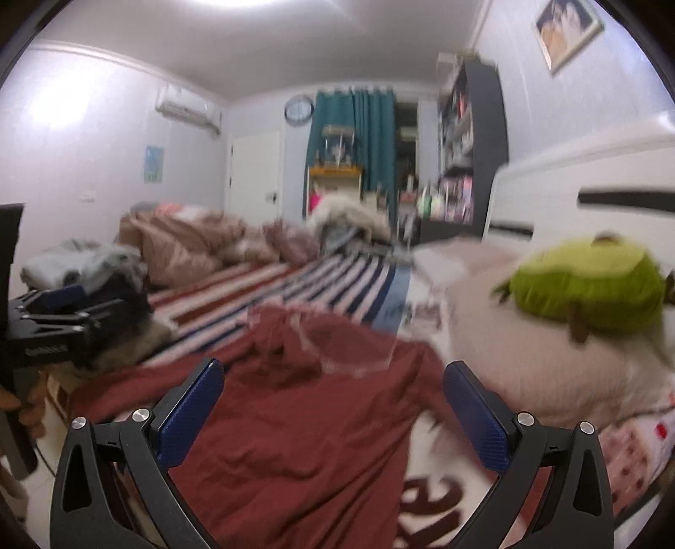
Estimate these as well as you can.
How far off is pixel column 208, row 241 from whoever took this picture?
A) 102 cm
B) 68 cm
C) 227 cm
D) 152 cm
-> A)
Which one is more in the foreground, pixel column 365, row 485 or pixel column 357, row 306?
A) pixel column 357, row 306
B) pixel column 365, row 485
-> B)
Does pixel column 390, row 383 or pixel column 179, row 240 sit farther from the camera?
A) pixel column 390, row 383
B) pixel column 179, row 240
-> B)
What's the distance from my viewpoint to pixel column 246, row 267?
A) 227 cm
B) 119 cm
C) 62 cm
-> B)
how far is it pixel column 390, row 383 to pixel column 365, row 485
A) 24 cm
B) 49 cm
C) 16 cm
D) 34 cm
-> C)
